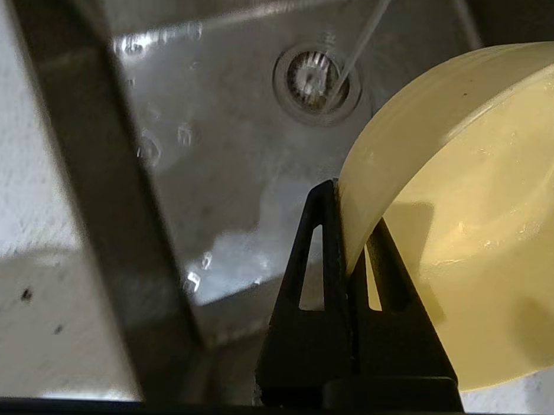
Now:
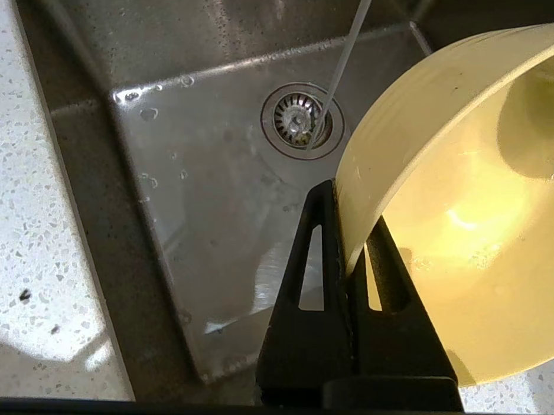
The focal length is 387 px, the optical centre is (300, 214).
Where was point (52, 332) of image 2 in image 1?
[56, 332]
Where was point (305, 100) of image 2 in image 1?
[321, 58]
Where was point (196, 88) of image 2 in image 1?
[204, 42]
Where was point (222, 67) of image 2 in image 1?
[233, 17]
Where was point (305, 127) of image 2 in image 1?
[319, 90]
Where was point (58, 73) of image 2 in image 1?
[51, 32]
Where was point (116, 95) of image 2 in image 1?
[116, 46]
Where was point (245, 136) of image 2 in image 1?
[255, 97]
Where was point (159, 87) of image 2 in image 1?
[164, 39]
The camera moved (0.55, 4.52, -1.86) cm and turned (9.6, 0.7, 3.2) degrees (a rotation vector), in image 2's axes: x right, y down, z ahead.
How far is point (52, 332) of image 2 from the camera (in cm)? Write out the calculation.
Same point in image 1: (56, 332)
Lens distortion: small
Corrected for the turn = (56, 332) rotated by (-9.6, -0.7, -3.2) degrees = (41, 424)
Shift in y = 424 - 332 = 92 px
Pixels from centre = 424 - 214 = 210 px
Depth = (focal length * move down - pixels from centre * move ahead) / shift = (387 * 4.52 - 210 * (-1.86)) / 92 = (1749.24 - (-390.6)) / 92 = 2139.84 / 92 = 23.3 cm
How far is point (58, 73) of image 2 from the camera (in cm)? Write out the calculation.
Same point in image 1: (51, 32)
Lens distortion: small
Corrected for the turn = (51, 32) rotated by (-9.6, -0.7, -3.2) degrees = (51, 118)
Shift in y = 118 - 73 = 45 px
Pixels from centre = 118 - 214 = -96 px
Depth = (focal length * move down - pixels from centre * move ahead) / shift = (387 * 4.52 - (-96) * (-1.86)) / 45 = (1749.24 - 178.56) / 45 = 1570.68 / 45 = 34.9 cm
